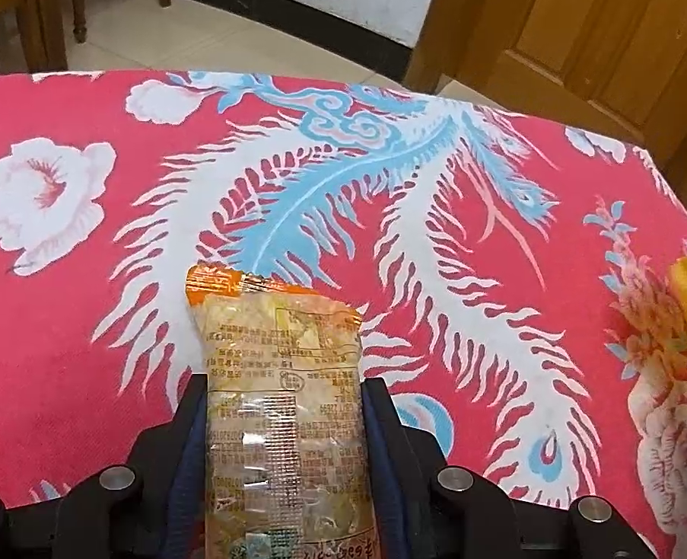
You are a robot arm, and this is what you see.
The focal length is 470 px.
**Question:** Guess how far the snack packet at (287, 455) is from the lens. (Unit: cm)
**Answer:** about 10.1 centimetres

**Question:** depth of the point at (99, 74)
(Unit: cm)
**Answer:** about 20.5 centimetres

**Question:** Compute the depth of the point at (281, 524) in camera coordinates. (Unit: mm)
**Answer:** about 92 millimetres

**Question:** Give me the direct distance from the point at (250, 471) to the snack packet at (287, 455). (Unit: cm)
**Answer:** about 0.9 centimetres

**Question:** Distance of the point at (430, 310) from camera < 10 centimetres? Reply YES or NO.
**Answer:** NO

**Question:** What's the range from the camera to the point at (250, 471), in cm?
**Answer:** about 9.8 centimetres

